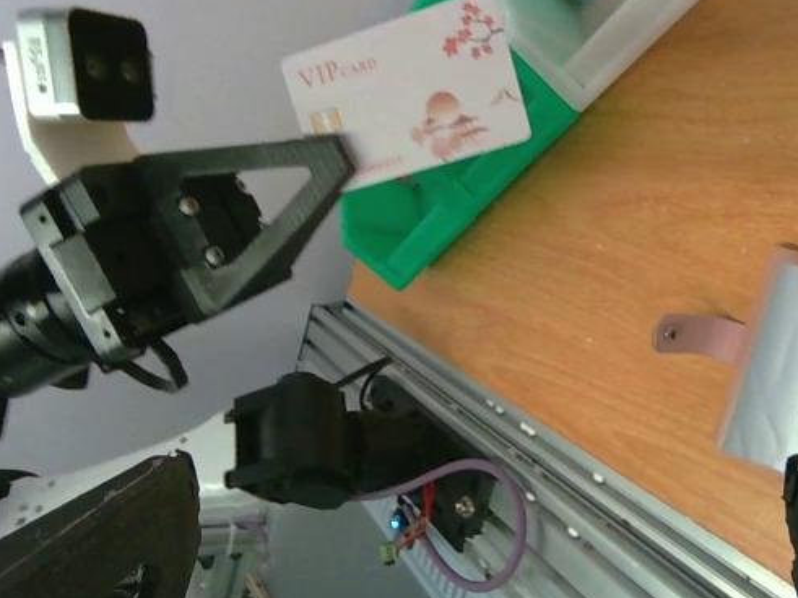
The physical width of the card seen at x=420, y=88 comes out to 0.054 m.
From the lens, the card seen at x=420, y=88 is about 0.232 m away.
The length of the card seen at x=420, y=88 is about 0.083 m.
